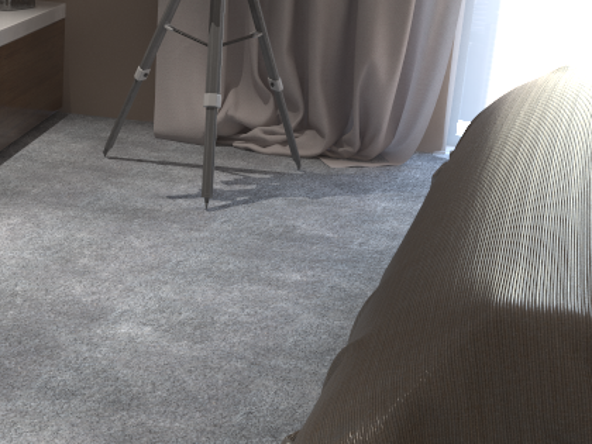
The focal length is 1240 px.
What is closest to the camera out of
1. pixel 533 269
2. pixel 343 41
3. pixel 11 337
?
pixel 533 269

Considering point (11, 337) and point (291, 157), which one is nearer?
point (11, 337)

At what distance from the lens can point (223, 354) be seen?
2.45 meters

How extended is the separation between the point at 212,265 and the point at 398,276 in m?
1.56

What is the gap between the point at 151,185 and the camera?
363cm

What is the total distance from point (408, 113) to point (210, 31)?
3.17 feet

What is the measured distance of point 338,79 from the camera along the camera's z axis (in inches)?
164

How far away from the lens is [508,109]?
229 centimetres

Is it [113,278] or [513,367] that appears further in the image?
[113,278]

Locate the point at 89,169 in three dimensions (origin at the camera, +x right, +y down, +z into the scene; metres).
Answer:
(-0.62, -0.16, 3.74)

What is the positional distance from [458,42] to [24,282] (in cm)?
205

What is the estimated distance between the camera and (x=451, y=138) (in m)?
4.38

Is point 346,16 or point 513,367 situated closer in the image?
point 513,367

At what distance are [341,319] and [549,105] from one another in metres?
0.75

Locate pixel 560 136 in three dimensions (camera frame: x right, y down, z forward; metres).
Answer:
(0.40, -0.13, 1.88)

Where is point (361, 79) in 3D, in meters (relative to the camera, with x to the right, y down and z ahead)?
(0.21, -0.46, 4.04)

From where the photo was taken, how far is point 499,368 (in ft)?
3.79

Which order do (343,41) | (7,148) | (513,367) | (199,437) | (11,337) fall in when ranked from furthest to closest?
(343,41)
(7,148)
(11,337)
(199,437)
(513,367)

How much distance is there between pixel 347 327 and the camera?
2660 mm

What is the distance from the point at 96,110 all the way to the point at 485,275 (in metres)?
3.34

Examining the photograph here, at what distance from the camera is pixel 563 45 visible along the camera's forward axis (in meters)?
4.21

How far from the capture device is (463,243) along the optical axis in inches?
56.1

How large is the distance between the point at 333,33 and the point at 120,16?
789mm
